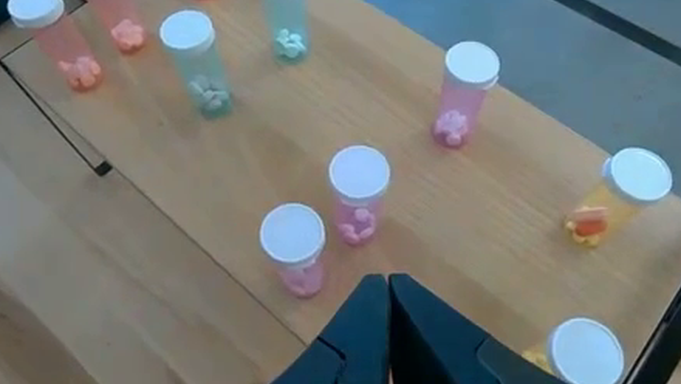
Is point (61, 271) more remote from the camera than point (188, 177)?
yes
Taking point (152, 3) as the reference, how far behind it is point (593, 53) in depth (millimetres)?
1264
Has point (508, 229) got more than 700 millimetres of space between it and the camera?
no
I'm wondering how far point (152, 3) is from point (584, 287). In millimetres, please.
326
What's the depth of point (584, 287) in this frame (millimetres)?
255
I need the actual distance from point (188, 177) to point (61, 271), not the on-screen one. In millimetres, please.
208
